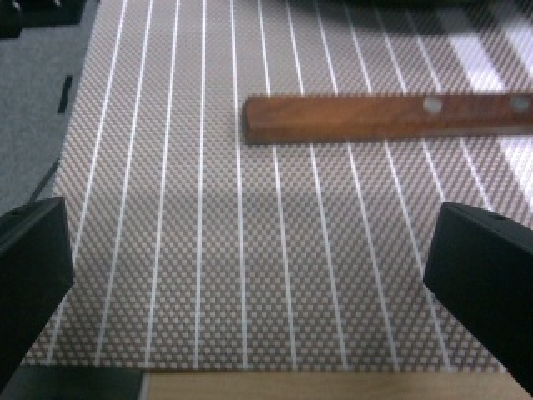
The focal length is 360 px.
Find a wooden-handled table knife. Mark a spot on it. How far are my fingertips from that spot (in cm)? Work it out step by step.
Where the fingertips would meet: pixel (245, 224), depth ≈ 11.4 cm
Wooden-handled table knife: pixel (283, 120), depth ≈ 11.7 cm
Forward = object depth − fingertip depth = 11.7 − 11.4 = 0.3 cm
Right of the fingertips ≈ 1.3 cm
Down from the fingertips ≈ -3.3 cm
Total distance = √(forward² + right² + down²) = √(0.3² + 1.3² + (-3.3)²) = 3.6 cm
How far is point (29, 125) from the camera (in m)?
1.012
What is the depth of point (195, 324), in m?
0.100
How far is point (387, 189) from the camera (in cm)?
11.6
